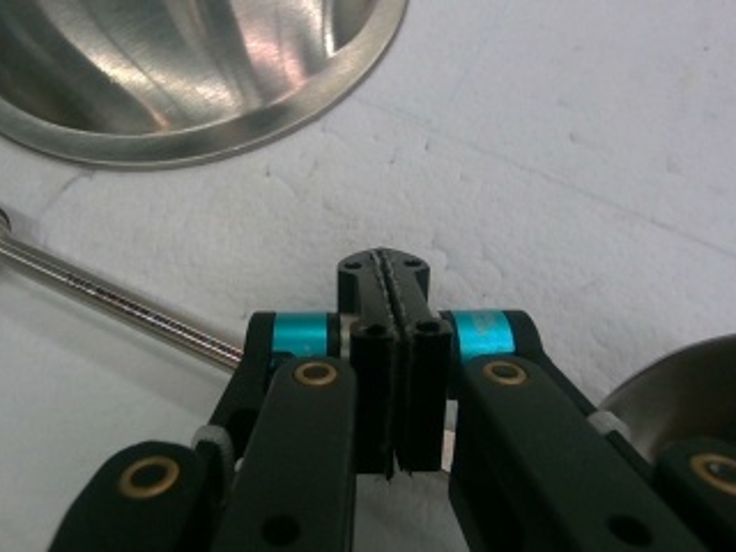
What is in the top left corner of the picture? It is a round, shiny metal object with a flat rim, like a bowl or pan.
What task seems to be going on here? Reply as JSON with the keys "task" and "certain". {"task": "handling metal kitchenware-like items on a white surface with a gripper", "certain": false}
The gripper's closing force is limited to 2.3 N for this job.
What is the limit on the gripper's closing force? 2.3 N
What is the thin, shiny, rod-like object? It is a thin metal rod that looks like the handle of a utensil or tool.
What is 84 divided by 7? 12
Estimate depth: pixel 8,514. Approximately 9.1cm
